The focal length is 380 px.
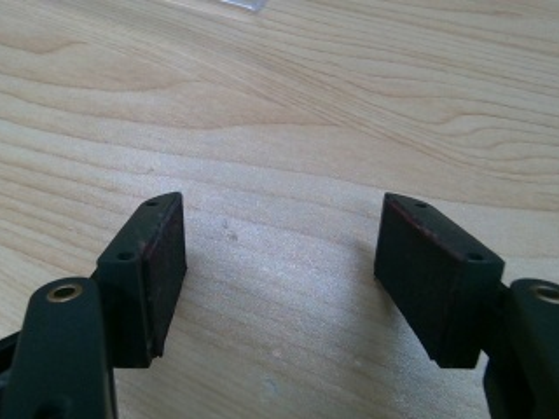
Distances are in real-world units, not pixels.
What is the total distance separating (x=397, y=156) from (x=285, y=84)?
0.049 metres

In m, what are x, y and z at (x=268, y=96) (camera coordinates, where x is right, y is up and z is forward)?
(-0.004, 0.042, 0.141)

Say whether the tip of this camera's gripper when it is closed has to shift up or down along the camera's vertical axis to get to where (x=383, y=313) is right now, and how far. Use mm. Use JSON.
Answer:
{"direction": "down", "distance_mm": 22}

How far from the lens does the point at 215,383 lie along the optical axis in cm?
9.3

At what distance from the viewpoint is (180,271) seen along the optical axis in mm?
99

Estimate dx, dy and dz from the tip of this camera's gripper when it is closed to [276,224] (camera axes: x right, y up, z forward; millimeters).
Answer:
(-1, 2, 3)

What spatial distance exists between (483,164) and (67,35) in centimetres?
16.7

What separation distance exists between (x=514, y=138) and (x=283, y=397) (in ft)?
0.385

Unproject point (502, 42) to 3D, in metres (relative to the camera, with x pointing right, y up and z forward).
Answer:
(0.093, 0.070, 0.165)

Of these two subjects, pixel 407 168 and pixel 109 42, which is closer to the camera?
pixel 407 168

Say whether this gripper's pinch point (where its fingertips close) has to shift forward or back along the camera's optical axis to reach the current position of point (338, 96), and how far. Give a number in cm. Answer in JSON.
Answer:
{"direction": "forward", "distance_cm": 3.1}

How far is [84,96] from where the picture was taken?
0.135 meters

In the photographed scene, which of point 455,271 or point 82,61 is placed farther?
point 82,61

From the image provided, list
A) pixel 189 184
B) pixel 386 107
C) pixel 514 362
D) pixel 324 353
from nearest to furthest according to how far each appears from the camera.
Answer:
pixel 514 362 → pixel 324 353 → pixel 189 184 → pixel 386 107

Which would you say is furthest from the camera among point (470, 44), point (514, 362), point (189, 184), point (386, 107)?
point (470, 44)

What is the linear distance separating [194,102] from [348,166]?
0.060 metres

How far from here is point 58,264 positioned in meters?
0.104

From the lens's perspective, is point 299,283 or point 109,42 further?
point 109,42

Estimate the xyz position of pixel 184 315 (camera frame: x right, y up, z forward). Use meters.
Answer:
(-0.026, -0.028, 0.100)

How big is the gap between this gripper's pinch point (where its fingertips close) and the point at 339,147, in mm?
39

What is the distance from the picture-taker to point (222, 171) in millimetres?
123

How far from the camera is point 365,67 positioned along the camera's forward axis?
0.152 m

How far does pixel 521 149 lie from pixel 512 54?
5.0 centimetres

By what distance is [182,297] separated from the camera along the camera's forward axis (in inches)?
4.02

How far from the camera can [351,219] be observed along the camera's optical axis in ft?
0.388

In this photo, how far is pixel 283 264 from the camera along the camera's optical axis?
0.109m

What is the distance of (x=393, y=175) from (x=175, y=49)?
0.323 ft
